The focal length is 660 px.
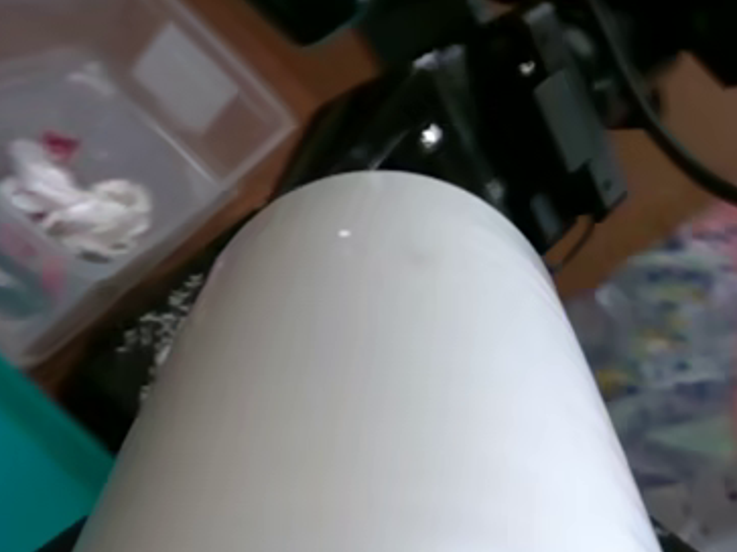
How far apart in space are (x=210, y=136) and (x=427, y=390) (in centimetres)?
56.8

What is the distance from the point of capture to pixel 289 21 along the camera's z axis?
21.1 centimetres

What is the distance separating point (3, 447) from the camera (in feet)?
1.12

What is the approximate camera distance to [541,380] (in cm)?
8.3

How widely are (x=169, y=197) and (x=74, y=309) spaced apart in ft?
0.62

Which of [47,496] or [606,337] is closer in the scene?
[47,496]

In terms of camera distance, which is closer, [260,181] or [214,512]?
[214,512]

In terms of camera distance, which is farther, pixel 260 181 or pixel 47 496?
pixel 260 181

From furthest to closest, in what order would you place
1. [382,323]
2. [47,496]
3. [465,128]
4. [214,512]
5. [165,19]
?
1. [165,19]
2. [47,496]
3. [465,128]
4. [382,323]
5. [214,512]

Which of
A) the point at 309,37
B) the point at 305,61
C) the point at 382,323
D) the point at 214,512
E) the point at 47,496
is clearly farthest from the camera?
the point at 305,61

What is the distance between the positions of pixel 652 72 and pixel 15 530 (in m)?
0.35

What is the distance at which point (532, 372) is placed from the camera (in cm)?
8.3

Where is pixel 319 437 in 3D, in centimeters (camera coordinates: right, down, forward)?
(-0.5, 1.6, 6.7)

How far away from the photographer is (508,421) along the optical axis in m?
0.07

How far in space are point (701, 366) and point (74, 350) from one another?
34.74 inches

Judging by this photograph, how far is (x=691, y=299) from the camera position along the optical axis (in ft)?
3.06

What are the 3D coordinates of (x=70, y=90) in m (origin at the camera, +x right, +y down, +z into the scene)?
(-0.250, -0.156, 0.557)

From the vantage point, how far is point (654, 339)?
97.3 cm

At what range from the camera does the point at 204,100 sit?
0.59 metres

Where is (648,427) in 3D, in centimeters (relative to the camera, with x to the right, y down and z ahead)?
(44.2, 23.9, 102.8)

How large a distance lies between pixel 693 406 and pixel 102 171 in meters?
0.89

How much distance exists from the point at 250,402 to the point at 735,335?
1.02m

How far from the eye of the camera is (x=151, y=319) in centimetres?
46.6
